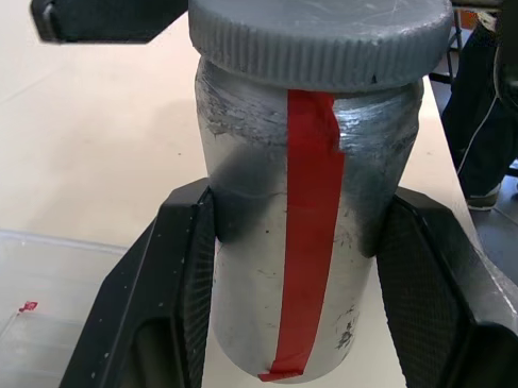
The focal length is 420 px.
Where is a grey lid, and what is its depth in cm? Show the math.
Location: (311, 22)
Opposite edges: (189, 18), (448, 31)
Apparent span = sqrt((448 - 189)^2 + (31 - 18)^2) = 259 px
Physical span ≈ 4.1 cm
Distance from the camera = focal length * physical span / apparent span = 420 * 4.1 / 259 = 6.6 cm
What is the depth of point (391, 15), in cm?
6.5
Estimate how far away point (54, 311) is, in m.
0.185
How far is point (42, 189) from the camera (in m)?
0.252
